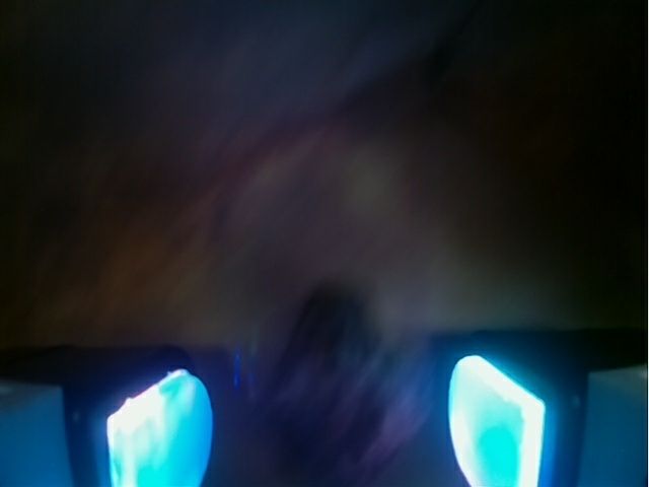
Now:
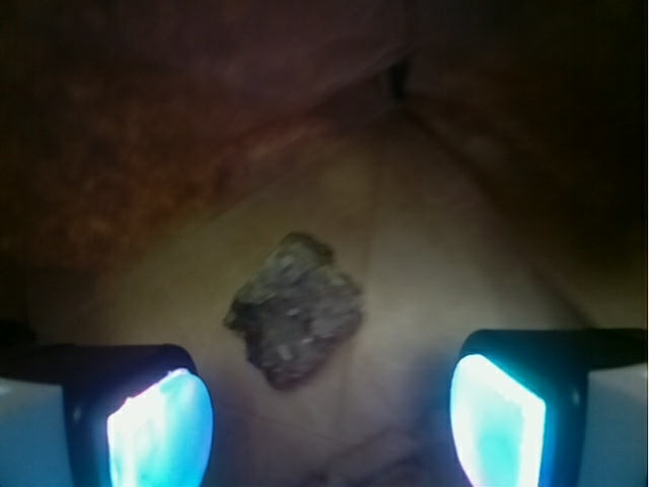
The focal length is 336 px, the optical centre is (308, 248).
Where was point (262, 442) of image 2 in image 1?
out of view
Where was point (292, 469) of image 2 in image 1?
out of view
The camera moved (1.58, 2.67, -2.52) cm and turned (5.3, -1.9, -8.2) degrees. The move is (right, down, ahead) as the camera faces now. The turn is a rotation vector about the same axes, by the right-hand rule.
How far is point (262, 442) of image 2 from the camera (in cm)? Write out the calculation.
Match in image 1: out of view, so can't triangulate
Depth by eye ~ 8.7 cm
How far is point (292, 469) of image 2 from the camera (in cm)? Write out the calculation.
Match in image 1: out of view, so can't triangulate
Depth by eye ~ 8.4 cm
